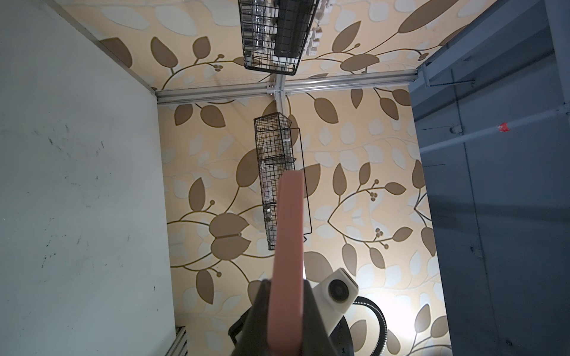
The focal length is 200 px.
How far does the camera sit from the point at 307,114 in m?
0.742

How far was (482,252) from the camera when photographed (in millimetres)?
2438

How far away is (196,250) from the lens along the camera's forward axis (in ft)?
2.234

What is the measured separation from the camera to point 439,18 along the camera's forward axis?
520 millimetres

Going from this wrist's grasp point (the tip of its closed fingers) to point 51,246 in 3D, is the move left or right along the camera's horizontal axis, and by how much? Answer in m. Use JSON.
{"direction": "left", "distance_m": 0.340}

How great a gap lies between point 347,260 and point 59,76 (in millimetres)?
833

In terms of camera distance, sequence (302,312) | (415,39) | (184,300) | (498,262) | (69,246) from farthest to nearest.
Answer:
(498,262) > (184,300) > (415,39) > (69,246) > (302,312)

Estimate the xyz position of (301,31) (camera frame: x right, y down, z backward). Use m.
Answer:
(0.024, -0.186, -0.271)

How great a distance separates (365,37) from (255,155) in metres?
0.472

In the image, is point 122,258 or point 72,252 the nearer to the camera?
point 72,252

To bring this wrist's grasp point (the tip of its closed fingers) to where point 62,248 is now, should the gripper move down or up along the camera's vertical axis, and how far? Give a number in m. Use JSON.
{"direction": "down", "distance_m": 0.051}

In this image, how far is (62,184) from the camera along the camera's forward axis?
315 mm

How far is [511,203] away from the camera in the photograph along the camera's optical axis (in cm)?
214.5

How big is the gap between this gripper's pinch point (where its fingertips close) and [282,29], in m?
0.294

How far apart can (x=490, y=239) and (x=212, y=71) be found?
3336mm

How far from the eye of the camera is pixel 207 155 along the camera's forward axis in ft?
2.326

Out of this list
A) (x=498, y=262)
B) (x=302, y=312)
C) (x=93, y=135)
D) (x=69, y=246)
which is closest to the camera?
(x=302, y=312)

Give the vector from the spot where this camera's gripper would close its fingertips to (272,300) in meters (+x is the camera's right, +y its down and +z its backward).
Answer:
(-0.004, -0.012, 0.029)

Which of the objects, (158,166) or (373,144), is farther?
(373,144)

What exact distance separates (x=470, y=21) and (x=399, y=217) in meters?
0.581

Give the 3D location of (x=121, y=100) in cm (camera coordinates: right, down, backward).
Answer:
(-38.6, -17.1, -47.2)

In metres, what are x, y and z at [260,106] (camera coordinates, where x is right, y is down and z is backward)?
(-0.088, -0.246, -0.737)

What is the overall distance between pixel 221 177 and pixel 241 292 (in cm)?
37.8

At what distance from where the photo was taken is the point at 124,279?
0.418 metres

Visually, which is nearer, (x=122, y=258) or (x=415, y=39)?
(x=122, y=258)

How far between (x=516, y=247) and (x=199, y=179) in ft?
10.580

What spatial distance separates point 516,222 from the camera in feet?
6.971
